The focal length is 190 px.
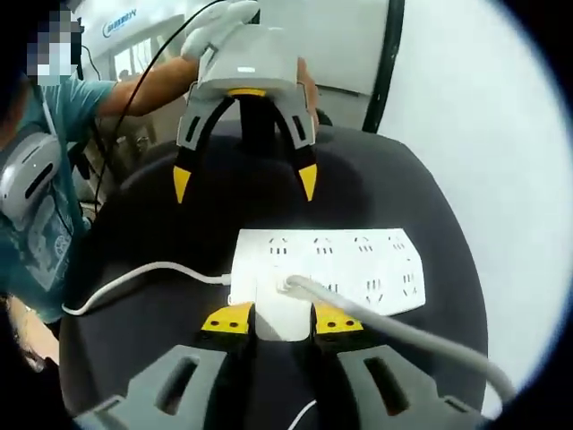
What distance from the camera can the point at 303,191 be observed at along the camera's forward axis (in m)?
0.218

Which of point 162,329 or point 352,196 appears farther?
point 352,196

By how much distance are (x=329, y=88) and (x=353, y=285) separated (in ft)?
2.239

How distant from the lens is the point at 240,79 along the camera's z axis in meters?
0.084

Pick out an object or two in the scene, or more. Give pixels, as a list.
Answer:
- white charging cable (393, 332)

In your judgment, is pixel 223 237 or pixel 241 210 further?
pixel 241 210

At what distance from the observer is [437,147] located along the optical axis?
31.9 centimetres

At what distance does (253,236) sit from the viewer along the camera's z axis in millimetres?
195

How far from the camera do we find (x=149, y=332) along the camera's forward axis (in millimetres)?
135

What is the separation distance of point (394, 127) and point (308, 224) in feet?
1.708

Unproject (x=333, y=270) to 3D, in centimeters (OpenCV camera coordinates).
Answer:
(4.5, 5.2, 16.7)

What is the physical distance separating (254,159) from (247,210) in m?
0.122

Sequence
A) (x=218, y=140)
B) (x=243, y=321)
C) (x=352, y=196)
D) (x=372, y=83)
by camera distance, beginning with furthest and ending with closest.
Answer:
1. (x=372, y=83)
2. (x=218, y=140)
3. (x=352, y=196)
4. (x=243, y=321)

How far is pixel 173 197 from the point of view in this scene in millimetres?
260

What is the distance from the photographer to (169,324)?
147mm

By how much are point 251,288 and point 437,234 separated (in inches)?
11.97

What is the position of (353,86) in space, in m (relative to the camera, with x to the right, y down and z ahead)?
(0.252, -0.476, 0.552)

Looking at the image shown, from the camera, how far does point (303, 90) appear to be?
0.493 ft
